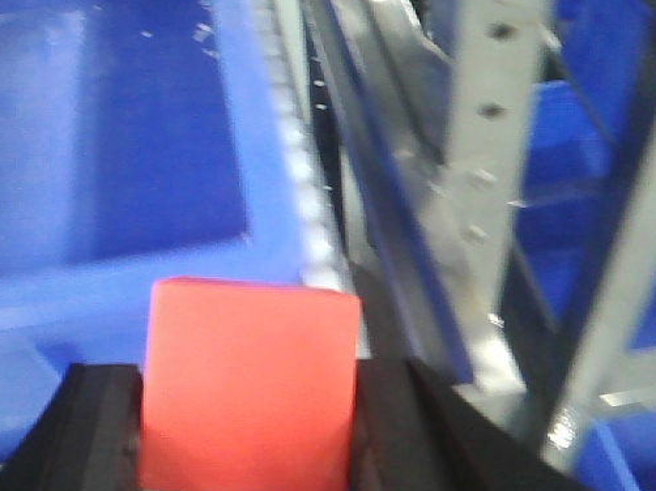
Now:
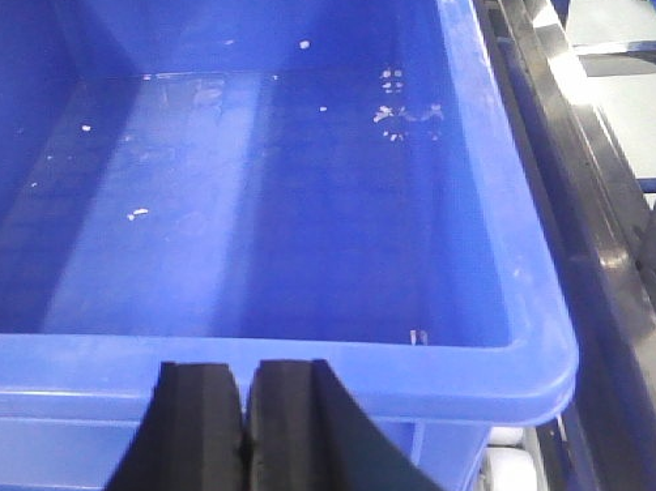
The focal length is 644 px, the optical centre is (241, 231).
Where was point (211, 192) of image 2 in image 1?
[48, 135]
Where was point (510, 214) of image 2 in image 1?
[255, 126]
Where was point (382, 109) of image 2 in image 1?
[201, 26]
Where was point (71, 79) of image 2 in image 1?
out of view
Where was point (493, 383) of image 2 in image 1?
[238, 267]
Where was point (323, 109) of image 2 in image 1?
[147, 34]
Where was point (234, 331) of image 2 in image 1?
[88, 262]
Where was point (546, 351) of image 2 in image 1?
[278, 234]
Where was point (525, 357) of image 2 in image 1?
[263, 242]
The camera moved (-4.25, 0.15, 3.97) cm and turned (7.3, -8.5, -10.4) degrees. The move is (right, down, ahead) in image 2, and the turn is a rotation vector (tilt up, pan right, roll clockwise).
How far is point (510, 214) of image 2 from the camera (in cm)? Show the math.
In image 1: (255, 126)
Lens distortion: small
Without the rotation = (255, 126) rotated by (-7.3, 8.5, 10.4) degrees = (362, 221)
Disparity in x = 362 - 510 = -148 px
Pixels from centre = 362 - 241 = 121 px
Depth = (focal length * move right - pixels from centre * move ahead) / disparity = (644 * (-4.25) - 121 * 3.97) / (-148) = (-2737 - 480.37) / (-148) = -3217.37 / (-148) = 21.7 cm
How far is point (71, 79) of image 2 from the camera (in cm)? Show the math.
In image 1: out of view, so can't triangulate
Depth by eye ~ 64.3 cm
